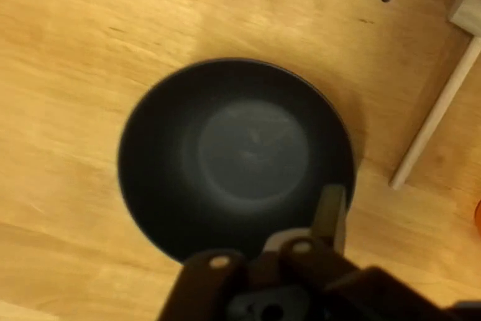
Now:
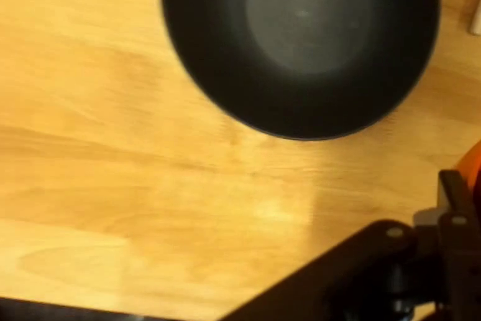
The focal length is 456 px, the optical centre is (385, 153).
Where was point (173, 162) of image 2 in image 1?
[114, 258]
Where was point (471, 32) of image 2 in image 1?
[391, 184]
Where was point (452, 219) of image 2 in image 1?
on the gripper
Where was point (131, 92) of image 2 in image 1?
[84, 196]
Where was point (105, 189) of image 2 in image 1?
[47, 274]
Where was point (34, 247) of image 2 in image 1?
out of view
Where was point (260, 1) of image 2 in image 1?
[211, 139]
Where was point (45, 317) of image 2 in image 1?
out of view
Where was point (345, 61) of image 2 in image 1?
[279, 195]
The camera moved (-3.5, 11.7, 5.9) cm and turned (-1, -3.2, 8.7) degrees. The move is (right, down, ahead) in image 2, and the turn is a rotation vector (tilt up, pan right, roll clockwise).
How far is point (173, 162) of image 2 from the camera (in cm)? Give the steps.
Same point in image 1: (114, 258)
Lens distortion: small
With the camera's turn undone = (114, 258) rotated by (1, 3.2, -8.7) degrees = (166, 283)
Shift in y = 283 - 162 = 121 px
Pixels from centre = 283 - 153 = 130 px
Depth = (focal length × move down - pixels from centre × move ahead) / shift = (456 × 11.7 - 130 × 5.9) / 121 = (5335.2 - 767) / 121 = 4568.2 / 121 = 37.8 cm
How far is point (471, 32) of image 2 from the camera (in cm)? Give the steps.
Same point in image 1: (391, 184)
Lens distortion: small
With the camera's turn undone = (391, 184) rotated by (1, 3.2, -8.7) degrees = (420, 173)
Shift in y = 173 - 32 = 141 px
Pixels from centre = 173 - 153 = 20 px
Depth = (focal length × move down - pixels from centre × move ahead) / shift = (456 × 11.7 - 20 × 5.9) / 141 = (5335.2 - 118) / 141 = 5217.2 / 141 = 37.0 cm
